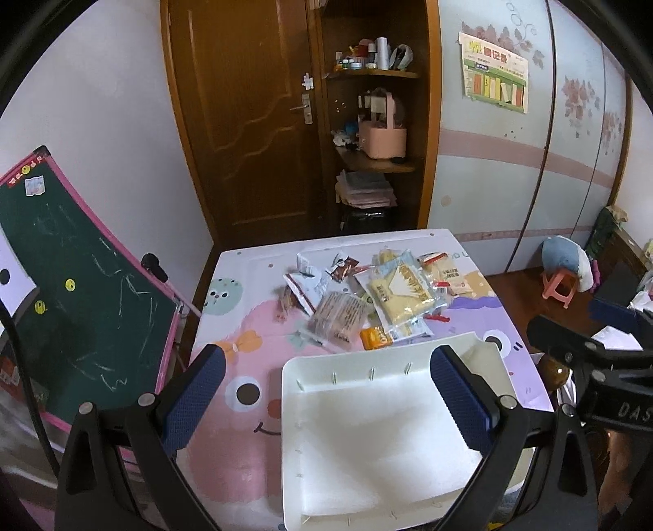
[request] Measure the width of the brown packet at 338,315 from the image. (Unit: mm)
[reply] About 88 mm.
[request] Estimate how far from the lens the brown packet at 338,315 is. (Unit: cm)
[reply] Maybe 43.1 cm.
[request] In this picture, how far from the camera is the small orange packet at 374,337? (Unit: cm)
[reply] Maybe 42.3 cm.
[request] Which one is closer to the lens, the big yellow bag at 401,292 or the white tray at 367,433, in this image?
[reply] The nearer one is the white tray.
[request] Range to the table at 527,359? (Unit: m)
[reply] Around 0.353 m.
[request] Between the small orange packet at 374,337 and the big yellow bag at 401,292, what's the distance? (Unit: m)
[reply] Best guess: 0.099 m.
